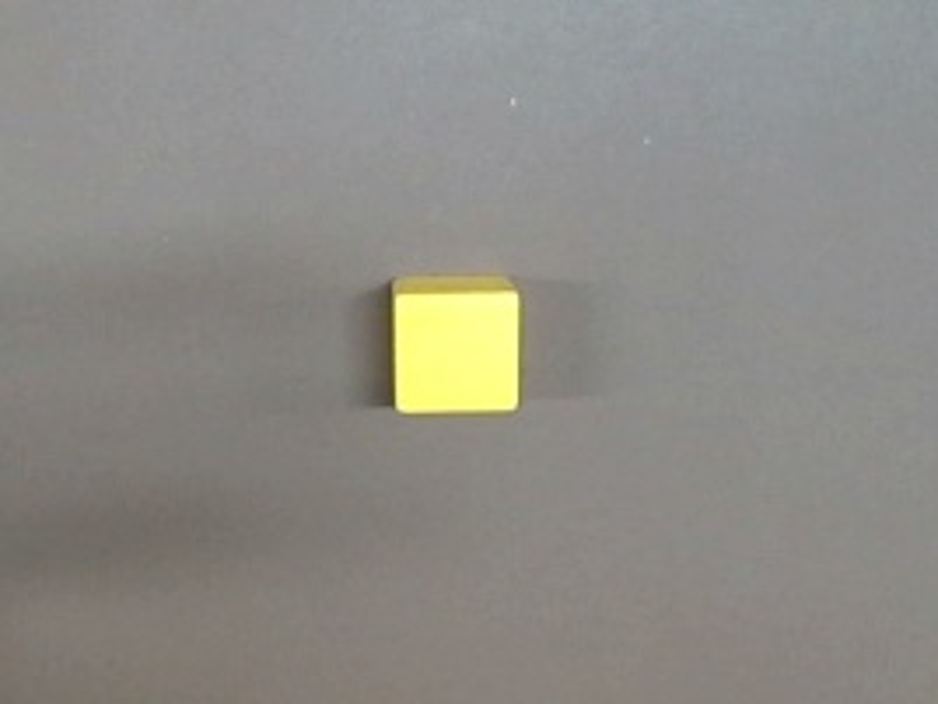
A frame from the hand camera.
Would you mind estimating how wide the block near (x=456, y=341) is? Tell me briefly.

The true width of the block near (x=456, y=341) is 53 millimeters.

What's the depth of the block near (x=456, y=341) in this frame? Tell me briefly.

In this image, the depth of the block near (x=456, y=341) is roughly 554 millimeters.

